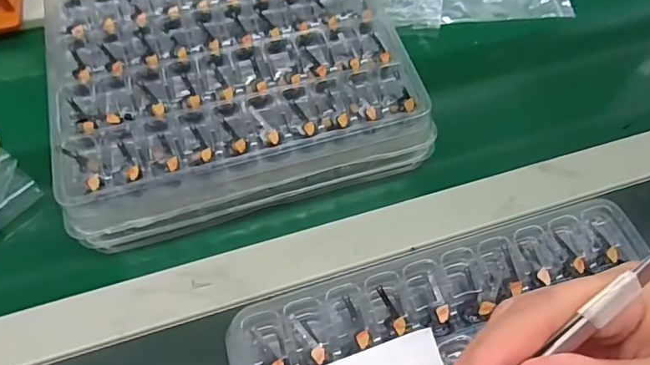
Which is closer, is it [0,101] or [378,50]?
[378,50]

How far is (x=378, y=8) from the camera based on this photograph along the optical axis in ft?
1.337

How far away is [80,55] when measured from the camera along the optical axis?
392mm

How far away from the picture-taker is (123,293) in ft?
1.128

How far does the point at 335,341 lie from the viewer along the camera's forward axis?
0.281 metres

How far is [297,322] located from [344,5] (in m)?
0.260

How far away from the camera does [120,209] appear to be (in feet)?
1.107

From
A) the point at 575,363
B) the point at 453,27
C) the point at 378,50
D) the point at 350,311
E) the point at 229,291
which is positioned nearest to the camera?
the point at 575,363

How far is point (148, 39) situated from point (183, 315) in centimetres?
21.3

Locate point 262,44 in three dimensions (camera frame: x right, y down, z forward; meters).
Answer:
(-0.047, -0.106, 0.395)

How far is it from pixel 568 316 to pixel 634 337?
0.092ft

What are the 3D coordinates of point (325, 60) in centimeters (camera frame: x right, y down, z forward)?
(0.1, -9.3, 38.6)

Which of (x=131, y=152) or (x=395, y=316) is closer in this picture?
(x=395, y=316)

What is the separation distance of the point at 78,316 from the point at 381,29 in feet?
0.982

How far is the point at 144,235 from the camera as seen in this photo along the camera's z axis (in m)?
0.374

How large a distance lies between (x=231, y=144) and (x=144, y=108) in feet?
0.235

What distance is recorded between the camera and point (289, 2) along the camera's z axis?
16.45 inches

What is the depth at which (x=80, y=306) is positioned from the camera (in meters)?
0.339

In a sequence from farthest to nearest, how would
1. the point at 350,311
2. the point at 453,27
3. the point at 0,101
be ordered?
the point at 0,101 > the point at 453,27 > the point at 350,311

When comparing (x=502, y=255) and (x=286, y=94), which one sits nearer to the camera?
(x=502, y=255)

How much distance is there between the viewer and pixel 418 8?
0.498 meters

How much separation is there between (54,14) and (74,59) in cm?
5.3

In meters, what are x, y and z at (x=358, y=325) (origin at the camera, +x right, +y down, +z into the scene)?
(0.020, 0.083, 0.285)
